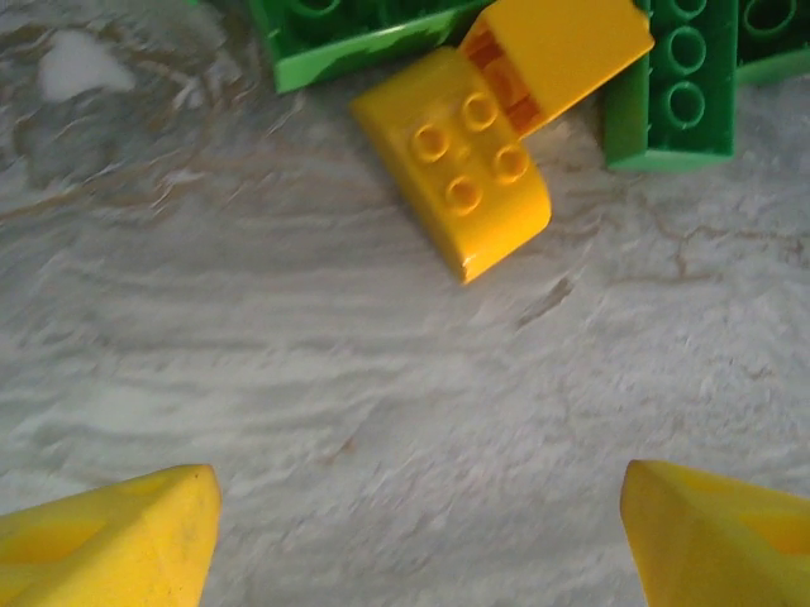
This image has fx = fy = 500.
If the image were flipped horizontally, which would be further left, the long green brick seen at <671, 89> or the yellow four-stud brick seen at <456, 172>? The long green brick.
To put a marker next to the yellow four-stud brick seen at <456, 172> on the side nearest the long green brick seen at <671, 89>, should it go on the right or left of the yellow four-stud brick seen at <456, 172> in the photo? Right.
